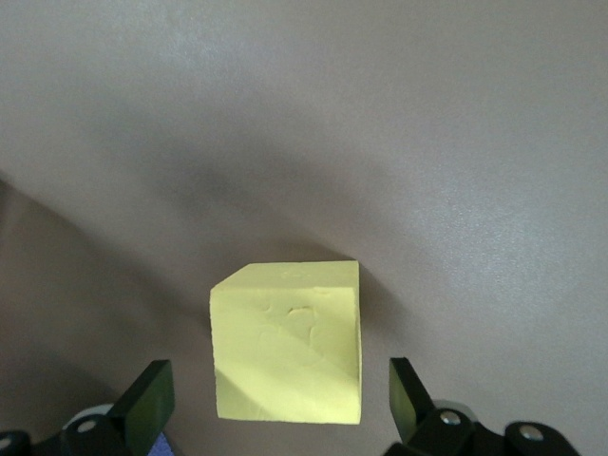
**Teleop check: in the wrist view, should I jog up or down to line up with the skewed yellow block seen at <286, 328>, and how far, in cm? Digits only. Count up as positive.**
+2.0

